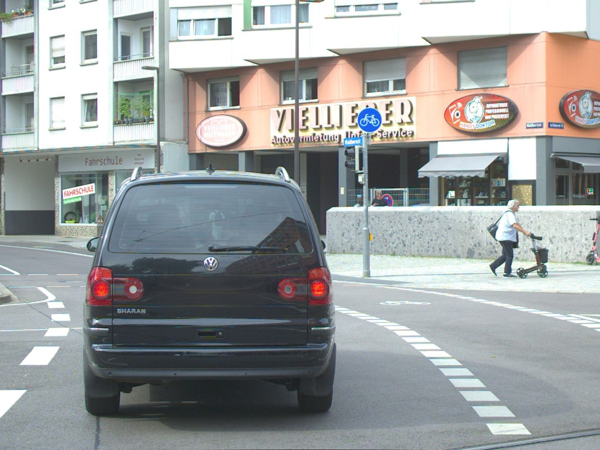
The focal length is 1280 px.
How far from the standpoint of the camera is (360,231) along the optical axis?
38455 millimetres

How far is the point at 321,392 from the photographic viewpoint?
8.56 meters

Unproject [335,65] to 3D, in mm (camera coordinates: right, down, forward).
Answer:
(1349, -6045, 48953)

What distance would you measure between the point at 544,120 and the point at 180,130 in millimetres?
17838

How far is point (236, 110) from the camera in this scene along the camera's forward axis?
174 ft

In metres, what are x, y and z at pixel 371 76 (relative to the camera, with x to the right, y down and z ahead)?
(2.64, -5.48, 47.61)

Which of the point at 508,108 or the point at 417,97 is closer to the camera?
the point at 508,108

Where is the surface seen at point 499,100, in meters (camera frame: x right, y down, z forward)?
(6.71, -4.17, 43.22)

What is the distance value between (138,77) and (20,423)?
47886 mm

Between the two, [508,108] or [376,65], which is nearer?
[508,108]

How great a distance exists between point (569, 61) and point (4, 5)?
34.1 metres

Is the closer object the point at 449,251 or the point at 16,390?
the point at 16,390

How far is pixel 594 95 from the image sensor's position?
4286cm

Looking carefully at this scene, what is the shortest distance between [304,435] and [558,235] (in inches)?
1020

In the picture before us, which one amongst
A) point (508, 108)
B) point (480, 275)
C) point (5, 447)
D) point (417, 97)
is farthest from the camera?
point (417, 97)

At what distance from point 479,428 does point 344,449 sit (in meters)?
1.23

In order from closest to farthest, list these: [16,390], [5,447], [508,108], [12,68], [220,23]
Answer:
[5,447] → [16,390] → [508,108] → [220,23] → [12,68]

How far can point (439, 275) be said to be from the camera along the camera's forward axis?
29.6 m

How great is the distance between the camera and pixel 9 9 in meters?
65.5

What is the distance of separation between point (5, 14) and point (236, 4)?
1865 cm

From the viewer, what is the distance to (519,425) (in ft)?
29.3

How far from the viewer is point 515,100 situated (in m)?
42.8

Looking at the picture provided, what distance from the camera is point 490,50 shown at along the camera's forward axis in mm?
43784
